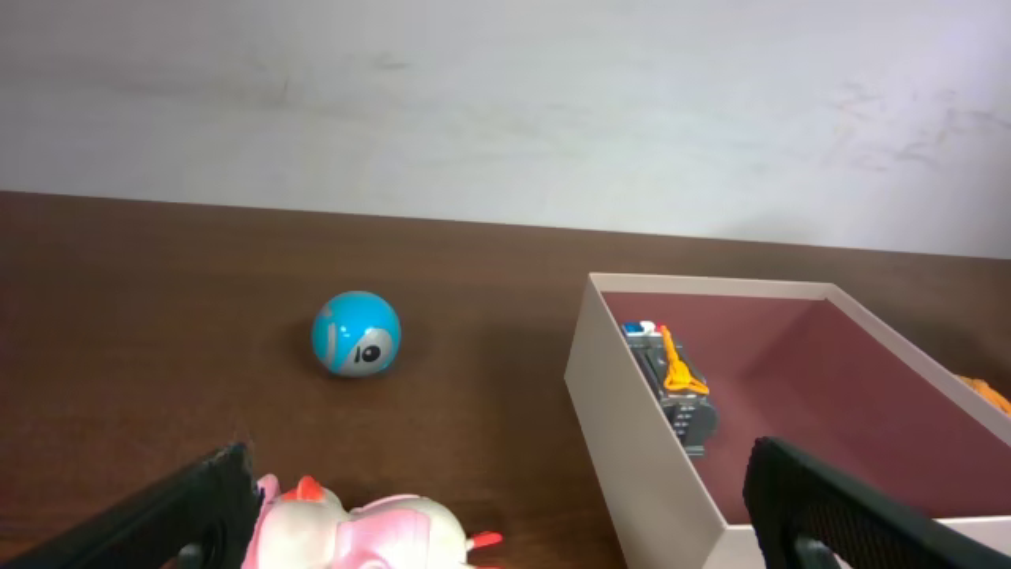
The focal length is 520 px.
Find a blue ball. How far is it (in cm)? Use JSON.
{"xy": [356, 326], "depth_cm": 33.2}
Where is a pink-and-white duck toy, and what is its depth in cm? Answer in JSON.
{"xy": [398, 535], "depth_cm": 21.0}
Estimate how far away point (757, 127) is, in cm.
60.8
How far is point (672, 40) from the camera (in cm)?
54.7
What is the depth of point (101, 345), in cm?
35.8
